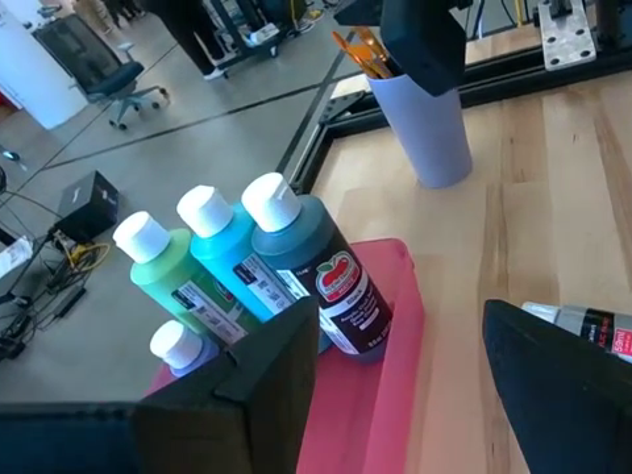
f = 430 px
Query: How wide do my fingers need to spread to hold the smaller white cap at (270,199)?
Result: 26 mm
Query: In this picture, how far from the camera is the smaller white cap at (270,199)?
A) 232 mm
B) 733 mm
C) 500 mm
D) 341 mm
Result: A
Query: What's the depth to the light green bottle at (170,275)?
A) 279 mm
B) 139 mm
Result: A
Query: How far back from the lens is the dark teal bottle at (299,242)?
A) 243 mm
B) 139 mm
Result: A
